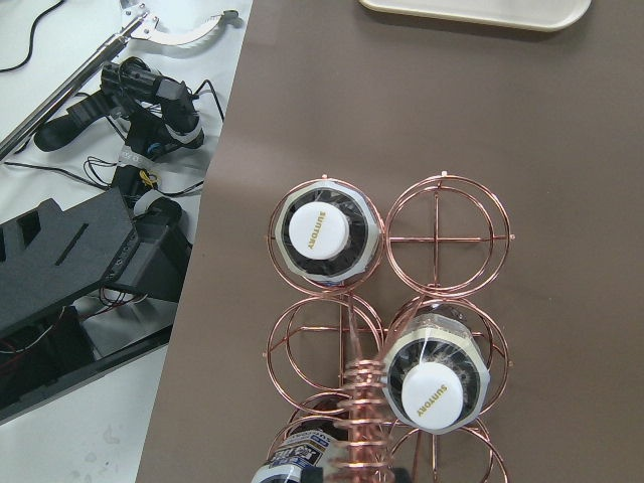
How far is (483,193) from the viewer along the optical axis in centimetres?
43.6

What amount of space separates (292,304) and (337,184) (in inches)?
8.07

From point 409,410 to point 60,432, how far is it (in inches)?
21.53

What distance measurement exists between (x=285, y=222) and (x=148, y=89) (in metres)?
0.285

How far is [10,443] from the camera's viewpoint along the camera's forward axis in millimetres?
610

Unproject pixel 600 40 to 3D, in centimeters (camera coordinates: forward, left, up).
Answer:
(42.2, -25.2, 18.5)

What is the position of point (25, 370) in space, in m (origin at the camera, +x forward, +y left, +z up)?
(0.518, 0.330, -0.141)

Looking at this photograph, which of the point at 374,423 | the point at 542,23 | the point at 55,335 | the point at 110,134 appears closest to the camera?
the point at 374,423

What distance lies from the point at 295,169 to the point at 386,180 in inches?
3.55

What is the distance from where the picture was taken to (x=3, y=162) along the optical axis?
1.928 feet

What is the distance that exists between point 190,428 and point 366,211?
1.059 ft

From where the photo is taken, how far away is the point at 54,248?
0.472 meters

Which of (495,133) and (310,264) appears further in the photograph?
(495,133)

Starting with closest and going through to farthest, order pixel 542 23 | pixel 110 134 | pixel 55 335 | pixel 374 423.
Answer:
pixel 374 423 < pixel 542 23 < pixel 55 335 < pixel 110 134

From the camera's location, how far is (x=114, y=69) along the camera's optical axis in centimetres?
47.0

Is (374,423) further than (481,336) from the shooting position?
No

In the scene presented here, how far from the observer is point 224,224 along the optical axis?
47.0 cm

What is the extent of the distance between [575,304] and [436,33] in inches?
11.10

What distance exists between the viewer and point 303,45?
18.21 inches

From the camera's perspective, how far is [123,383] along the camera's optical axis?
0.589 metres

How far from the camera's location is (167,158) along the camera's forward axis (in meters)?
0.586

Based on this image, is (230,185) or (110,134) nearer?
(230,185)

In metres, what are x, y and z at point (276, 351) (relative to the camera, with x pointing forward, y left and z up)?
(0.462, 0.046, -0.106)
